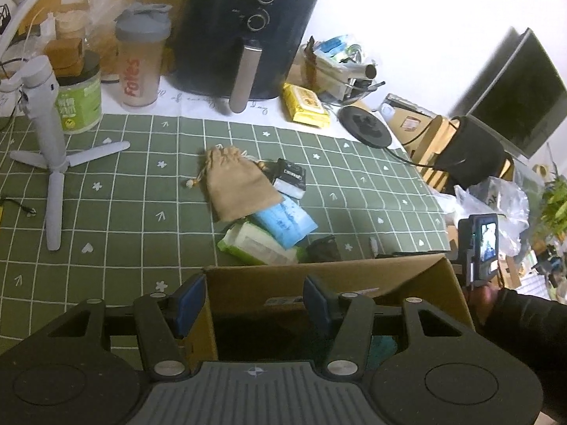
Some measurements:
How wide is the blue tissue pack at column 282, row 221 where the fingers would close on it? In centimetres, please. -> Roughly 6.5 centimetres.
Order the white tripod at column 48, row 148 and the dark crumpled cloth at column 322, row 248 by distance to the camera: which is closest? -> The white tripod sits closer.
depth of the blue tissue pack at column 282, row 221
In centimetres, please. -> The depth is 40.9 centimetres.
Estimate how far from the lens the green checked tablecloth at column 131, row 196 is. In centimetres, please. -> Approximately 39.1 centimetres.
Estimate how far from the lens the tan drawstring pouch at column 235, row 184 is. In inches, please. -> Somewhere near 16.8 inches.
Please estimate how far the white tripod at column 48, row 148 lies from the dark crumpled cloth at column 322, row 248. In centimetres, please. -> It comes to 39.6 centimetres.
